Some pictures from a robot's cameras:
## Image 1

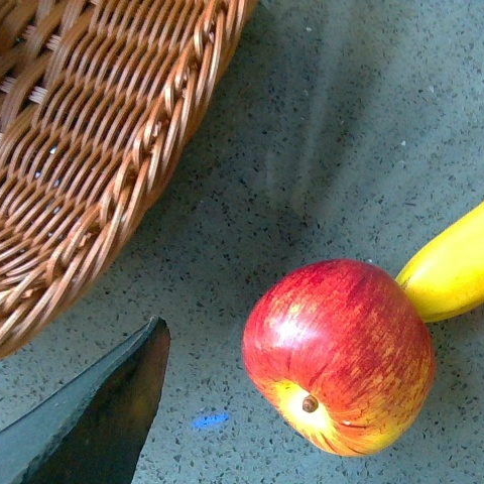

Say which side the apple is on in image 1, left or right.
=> Right.
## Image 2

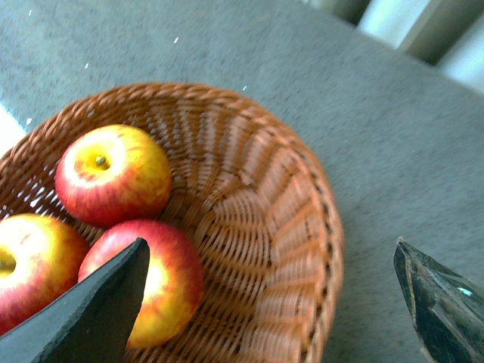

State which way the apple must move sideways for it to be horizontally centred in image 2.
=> Right.
